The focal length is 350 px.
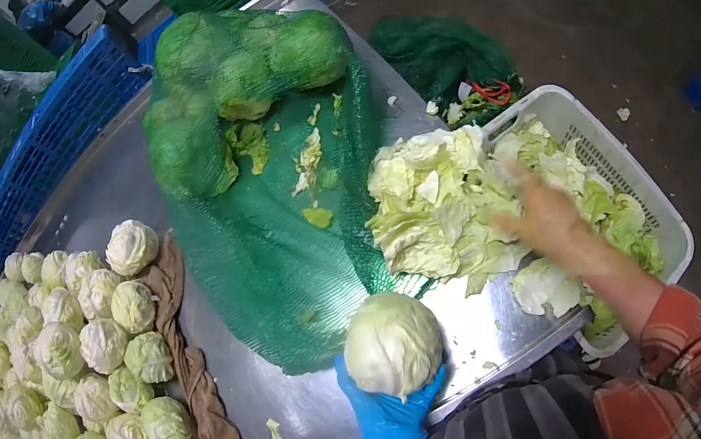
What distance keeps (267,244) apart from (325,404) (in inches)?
11.18

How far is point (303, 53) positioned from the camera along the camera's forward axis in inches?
22.64

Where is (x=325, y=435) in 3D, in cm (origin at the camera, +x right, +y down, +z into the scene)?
(-4.4, 35.4, 50.0)

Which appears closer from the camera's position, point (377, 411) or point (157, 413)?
point (377, 411)

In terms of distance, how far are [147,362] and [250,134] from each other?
1.670ft

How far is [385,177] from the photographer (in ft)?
1.91

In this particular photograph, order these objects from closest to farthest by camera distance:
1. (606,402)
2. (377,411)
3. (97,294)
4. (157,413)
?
(606,402) < (377,411) < (157,413) < (97,294)

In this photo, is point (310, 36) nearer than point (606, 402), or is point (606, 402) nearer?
point (606, 402)

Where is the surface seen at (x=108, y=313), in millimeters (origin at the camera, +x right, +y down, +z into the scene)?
(-542, 203, 624)

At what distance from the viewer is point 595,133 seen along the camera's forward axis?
0.73 metres

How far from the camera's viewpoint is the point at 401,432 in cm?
33.8

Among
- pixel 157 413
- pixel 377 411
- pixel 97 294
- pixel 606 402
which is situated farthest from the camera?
pixel 97 294

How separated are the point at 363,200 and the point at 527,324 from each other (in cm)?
31.9

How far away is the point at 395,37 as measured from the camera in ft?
3.66

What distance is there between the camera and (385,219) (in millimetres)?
486

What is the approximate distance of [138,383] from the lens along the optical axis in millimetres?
542

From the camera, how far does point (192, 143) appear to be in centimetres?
60.1

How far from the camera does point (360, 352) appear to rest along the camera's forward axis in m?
0.36

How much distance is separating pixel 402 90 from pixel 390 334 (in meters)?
0.48

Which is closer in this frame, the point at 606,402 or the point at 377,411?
the point at 606,402

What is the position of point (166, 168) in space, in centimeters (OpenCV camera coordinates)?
(-34.9, -9.9, 59.8)

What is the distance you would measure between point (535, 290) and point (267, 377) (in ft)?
1.52

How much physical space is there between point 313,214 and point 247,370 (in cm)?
30.6
